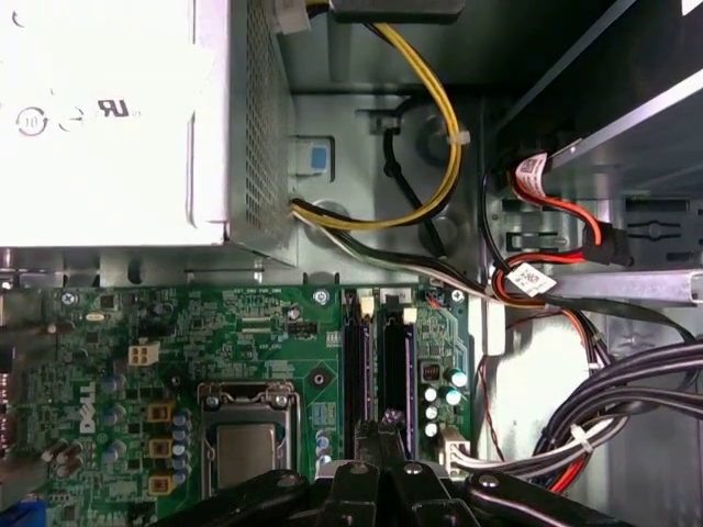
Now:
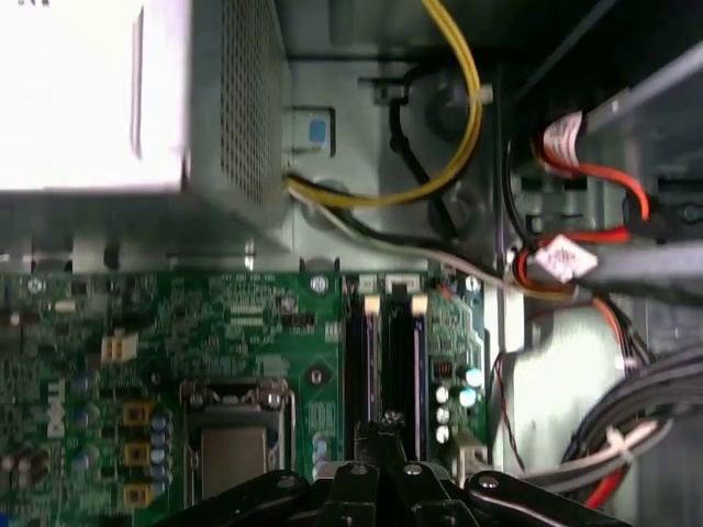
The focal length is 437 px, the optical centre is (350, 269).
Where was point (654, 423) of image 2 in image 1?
[611, 419]
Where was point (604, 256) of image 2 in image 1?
[562, 278]
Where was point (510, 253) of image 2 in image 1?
[491, 268]
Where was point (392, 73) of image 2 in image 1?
[386, 105]
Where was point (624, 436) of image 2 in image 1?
[585, 431]
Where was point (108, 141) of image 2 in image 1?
[169, 212]
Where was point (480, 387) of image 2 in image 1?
[465, 387]
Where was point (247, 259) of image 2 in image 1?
[256, 274]
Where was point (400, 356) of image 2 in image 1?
[393, 360]
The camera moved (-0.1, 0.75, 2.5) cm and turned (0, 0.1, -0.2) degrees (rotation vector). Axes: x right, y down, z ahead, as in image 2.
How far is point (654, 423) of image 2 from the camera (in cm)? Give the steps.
In image 1: (611, 419)
Lens distortion: small
Corrected for the turn = (611, 419) rotated by (0, -0.1, 0.2) degrees = (609, 420)
Parallax in x = 609 - 654 = -45 px
Pixels from centre = 609 - 350 = 259 px
Depth = (focal length * move right - pixels from centre * move ahead) / parallax = (437 * (-0.1) - 259 * 2.5) / (-45) = (-43.7 - 647.5) / (-45) = -691.2 / (-45) = 15.4 cm
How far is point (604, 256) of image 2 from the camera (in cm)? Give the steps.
In image 1: (562, 278)
Lens distortion: small
Corrected for the turn = (562, 278) rotated by (0, -0.1, 0.2) degrees = (561, 279)
Parallax in x = 561 - 604 = -43 px
Pixels from centre = 561 - 350 = 211 px
Depth = (focal length * move right - pixels from centre * move ahead) / parallax = (437 * (-0.1) - 211 * 2.5) / (-43) = (-43.7 - 527.5) / (-43) = -571.2 / (-43) = 13.3 cm
